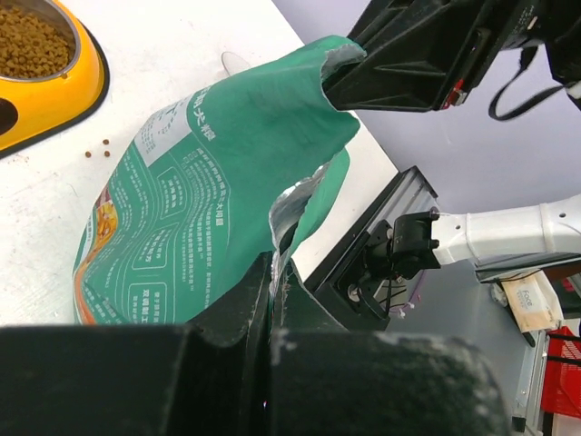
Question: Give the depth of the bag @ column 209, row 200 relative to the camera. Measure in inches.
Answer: 6.7 inches

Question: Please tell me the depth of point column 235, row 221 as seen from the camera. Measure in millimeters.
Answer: 156 millimeters

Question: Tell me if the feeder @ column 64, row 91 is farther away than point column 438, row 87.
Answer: yes

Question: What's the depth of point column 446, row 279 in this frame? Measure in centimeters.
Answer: 76.4 centimeters

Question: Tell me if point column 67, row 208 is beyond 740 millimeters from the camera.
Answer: no

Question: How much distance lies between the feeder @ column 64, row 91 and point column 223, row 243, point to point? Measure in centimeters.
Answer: 38.4 centimeters

